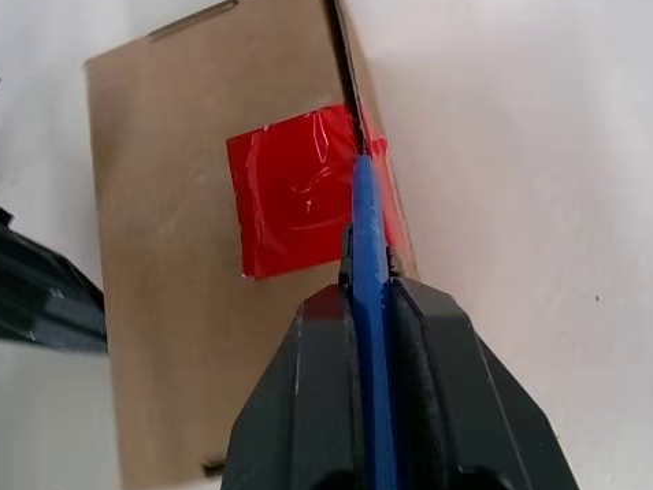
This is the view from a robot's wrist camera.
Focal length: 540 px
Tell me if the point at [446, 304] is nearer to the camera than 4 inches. Yes
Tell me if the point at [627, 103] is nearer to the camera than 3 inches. No
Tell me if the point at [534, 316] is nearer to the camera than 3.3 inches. No
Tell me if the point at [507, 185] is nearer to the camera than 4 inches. No
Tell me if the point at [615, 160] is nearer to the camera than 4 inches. No
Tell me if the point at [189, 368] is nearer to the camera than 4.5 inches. No
